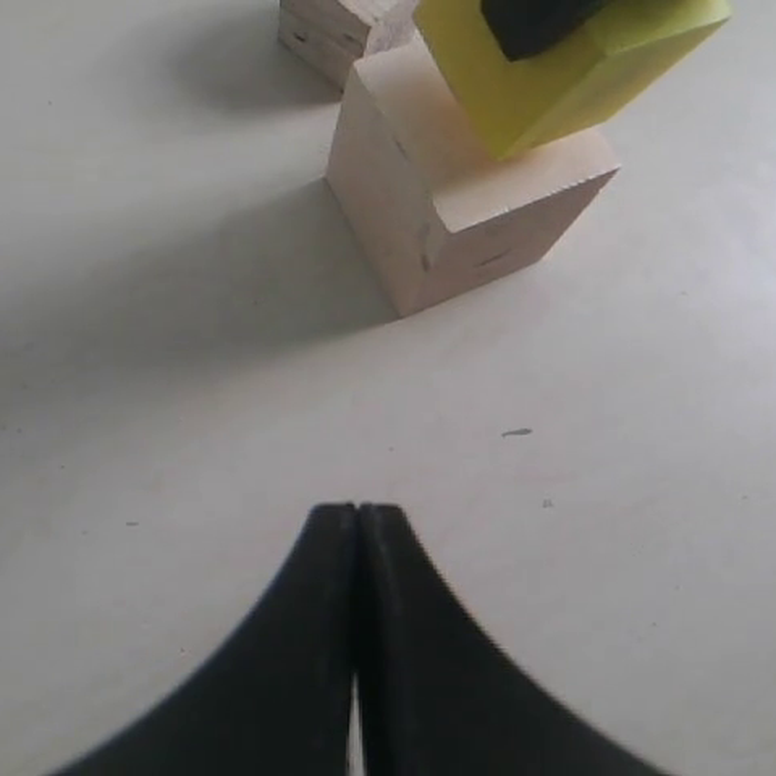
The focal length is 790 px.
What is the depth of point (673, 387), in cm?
36.7
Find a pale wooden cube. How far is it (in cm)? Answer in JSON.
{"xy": [447, 217], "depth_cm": 28.6}
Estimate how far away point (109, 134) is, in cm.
36.5
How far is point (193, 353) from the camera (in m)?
0.34
